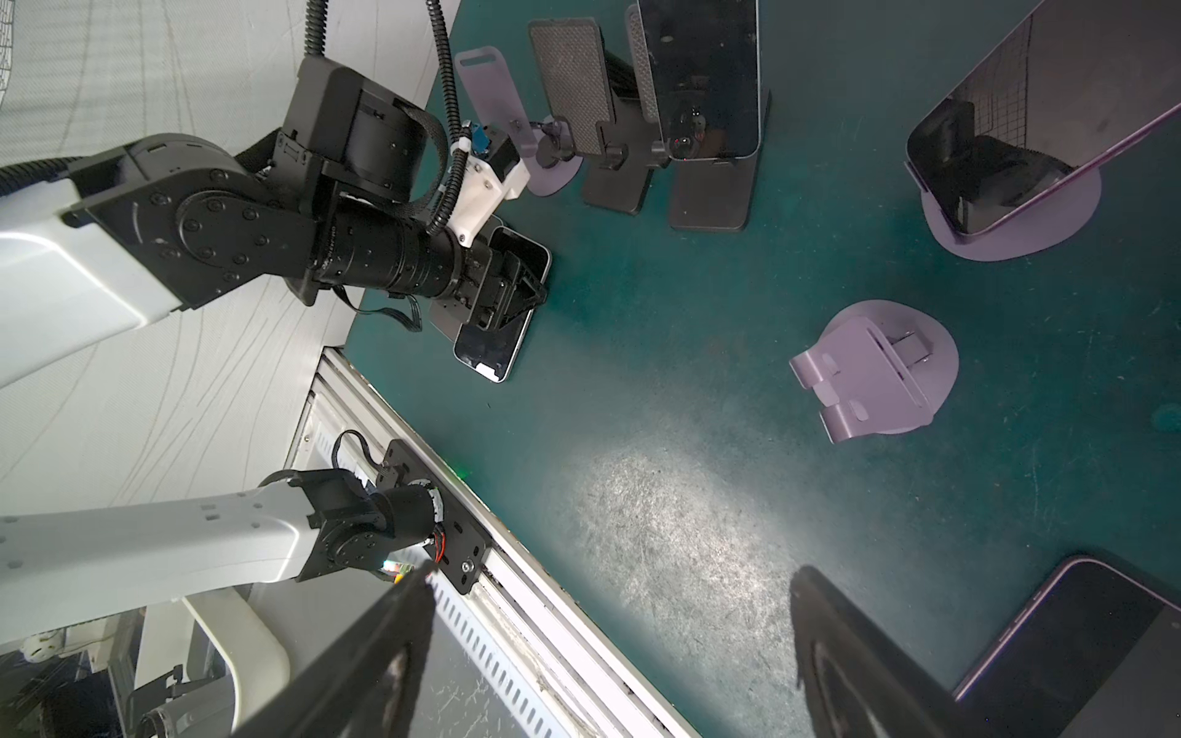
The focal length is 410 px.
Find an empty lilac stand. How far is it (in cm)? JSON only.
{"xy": [881, 371], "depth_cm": 20.8}
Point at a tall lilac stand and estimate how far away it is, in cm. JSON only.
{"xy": [499, 108], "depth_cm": 37.8}
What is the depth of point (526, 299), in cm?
41.0
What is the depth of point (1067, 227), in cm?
24.5
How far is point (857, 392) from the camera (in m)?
0.235
